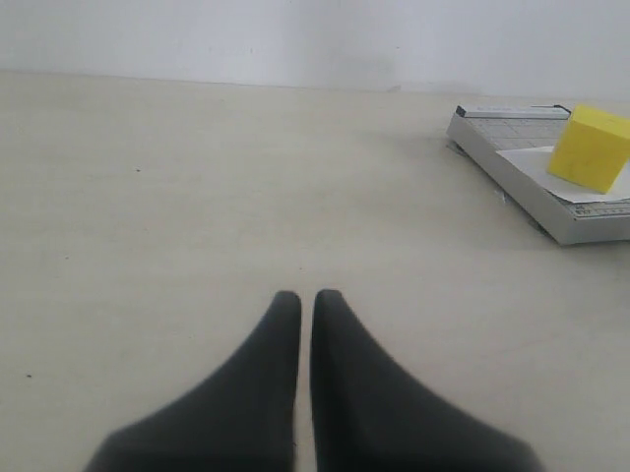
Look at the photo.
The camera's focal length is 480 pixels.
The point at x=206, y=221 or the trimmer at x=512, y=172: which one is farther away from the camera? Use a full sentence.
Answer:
Between the point at x=206, y=221 and the trimmer at x=512, y=172, the greater distance from the camera belongs to the trimmer at x=512, y=172.
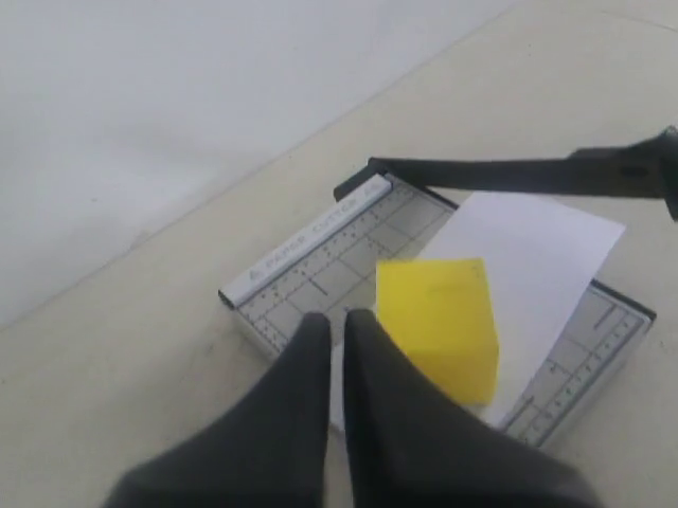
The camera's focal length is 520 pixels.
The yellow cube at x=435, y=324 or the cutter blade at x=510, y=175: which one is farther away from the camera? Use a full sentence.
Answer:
Between the yellow cube at x=435, y=324 and the cutter blade at x=510, y=175, the greater distance from the camera belongs to the cutter blade.
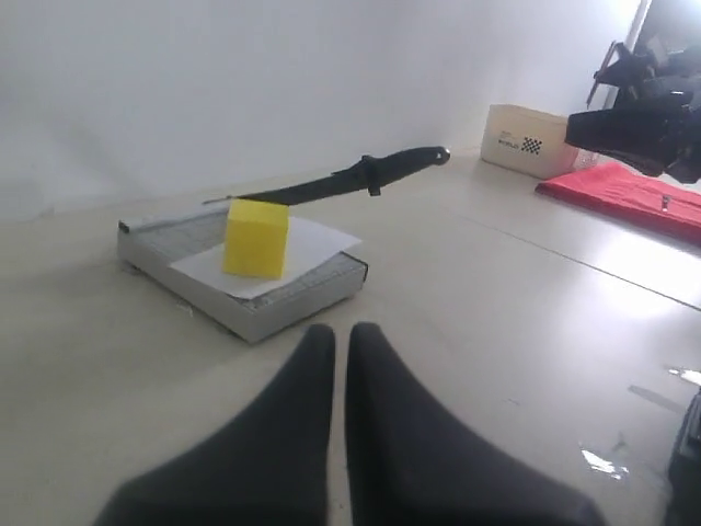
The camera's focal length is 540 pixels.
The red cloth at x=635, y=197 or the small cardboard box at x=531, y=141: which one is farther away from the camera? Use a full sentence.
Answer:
Between the red cloth at x=635, y=197 and the small cardboard box at x=531, y=141, the greater distance from the camera belongs to the small cardboard box.
